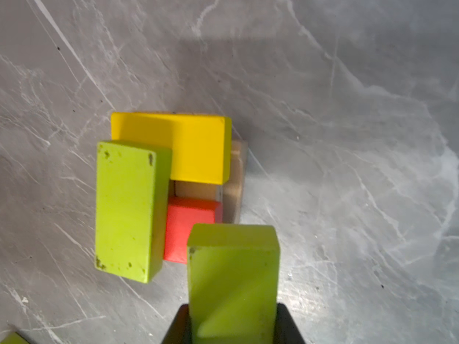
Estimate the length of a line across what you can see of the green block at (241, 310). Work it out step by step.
Actual size ~ 2.9 cm
Edge pixels: (188, 307), (275, 312)
Size in the image = sqrt((275 - 188)**2 + (312 - 307)**2) = 87 px
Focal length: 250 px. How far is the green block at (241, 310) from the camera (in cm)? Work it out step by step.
Distance = focal length * actual size / size in the image = 250 * 2.9 / 87 = 8.3 cm
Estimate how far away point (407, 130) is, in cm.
15.0
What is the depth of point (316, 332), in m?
0.183
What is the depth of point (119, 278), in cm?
21.5
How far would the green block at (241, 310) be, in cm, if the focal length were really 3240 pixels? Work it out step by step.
Distance = focal length * actual size / size in the image = 3240 * 2.9 / 87 = 108.0 cm
